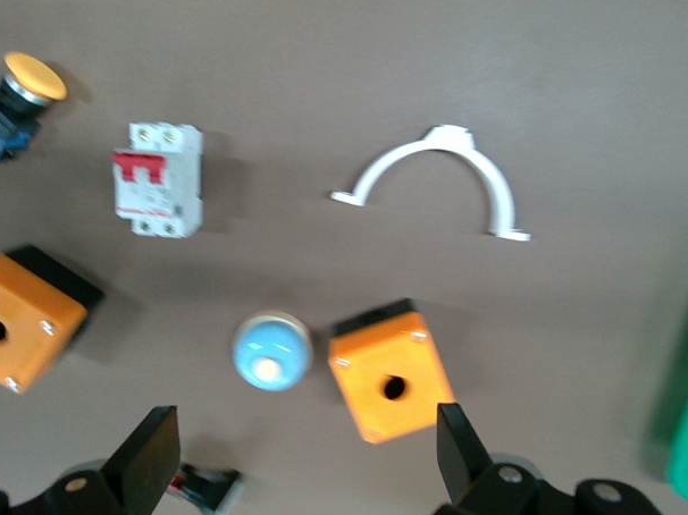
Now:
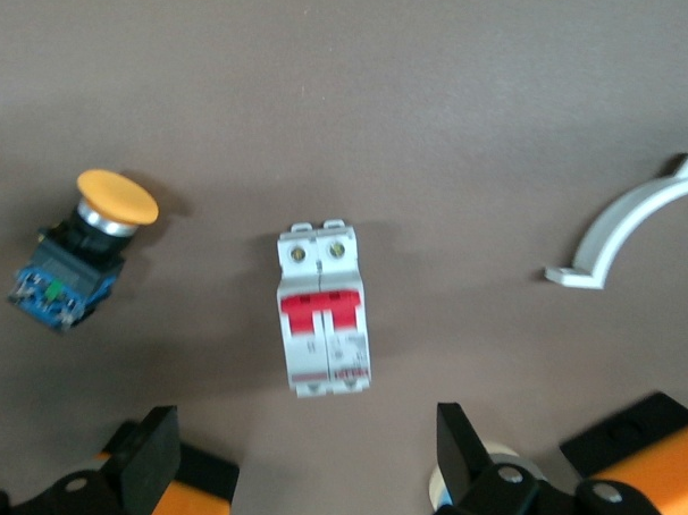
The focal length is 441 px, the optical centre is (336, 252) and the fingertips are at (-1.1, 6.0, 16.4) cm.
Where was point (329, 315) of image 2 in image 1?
[145, 171]
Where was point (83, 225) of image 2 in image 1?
[8, 89]
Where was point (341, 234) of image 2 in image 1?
[176, 127]
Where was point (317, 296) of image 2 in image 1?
[137, 155]
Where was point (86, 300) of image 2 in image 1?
[4, 142]
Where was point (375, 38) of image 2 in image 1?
[235, 0]
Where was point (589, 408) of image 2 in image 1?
[357, 300]
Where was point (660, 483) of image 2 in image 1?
[366, 339]
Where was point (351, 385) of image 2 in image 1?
[169, 230]
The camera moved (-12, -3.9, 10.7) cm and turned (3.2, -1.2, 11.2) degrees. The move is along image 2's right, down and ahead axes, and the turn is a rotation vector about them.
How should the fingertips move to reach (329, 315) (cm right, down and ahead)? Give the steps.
In image 1: (145, 171)
Lens distortion: small
Corrected for the turn = (145, 171) rotated by (-3.2, 1.2, -11.2) degrees = (147, 234)
Parallax in x = 147 - 329 = -182 px
Pixels from centre = 147 - 336 = -189 px
Depth = (focal length · move right - pixels from centre · move ahead) / parallax = (441 · (-12) - (-189) · 10.7) / (-182) = (-5292 - (-2022.3)) / (-182) = -3269.7 / (-182) = 18.0 cm
Right of the camera = (x - centre x) · depth / focal length = (329 - 336) · 18.0 / 441 = -0.3 cm
Down from the camera = (y - centre y) · depth / focal length = (315 - 252) · 18.0 / 441 = 2.6 cm
Offset = (right, down, depth) - fingertips = (-0.3, 2.6, 18.0) - (-1.1, 6.0, 16.4) = (0.8, -3.4, 1.6) cm
Would closing now pinch that exact spot? no
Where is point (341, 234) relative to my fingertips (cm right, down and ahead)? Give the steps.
In image 1: (176, 127)
Lens distortion: small
Corrected for the turn = (176, 127) rotated by (-3.2, 1.2, -11.2) degrees = (170, 186)
Parallax in x = 170 - 341 = -171 px
Pixels from centre = 170 - 336 = -166 px
Depth = (focal length · move right - pixels from centre · move ahead) / parallax = (441 · (-12) - (-166) · 10.7) / (-171) = (-5292 - (-1776.2)) / (-171) = -3515.8 / (-171) = 20.6 cm
Right of the camera = (x - centre x) · depth / focal length = (341 - 336) · 20.6 / 441 = 0.2 cm
Down from the camera = (y - centre y) · depth / focal length = (234 - 252) · 20.6 / 441 = -0.8 cm
Offset = (right, down, depth) - fingertips = (0.2, -0.8, 20.6) - (-1.1, 6.0, 16.4) = (1.3, -6.8, 4.2) cm
Would closing now pinch that exact spot? no
